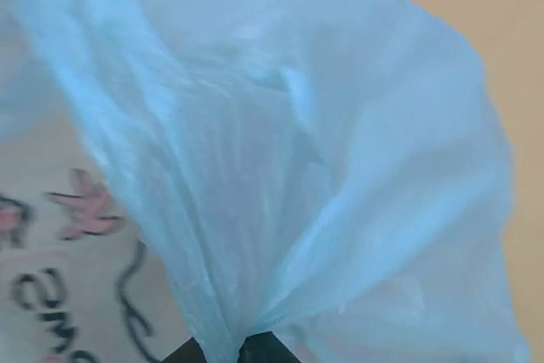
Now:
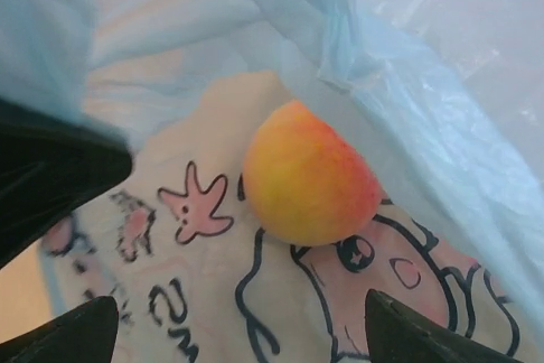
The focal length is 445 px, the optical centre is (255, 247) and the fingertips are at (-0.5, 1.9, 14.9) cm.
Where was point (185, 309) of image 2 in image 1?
[62, 294]
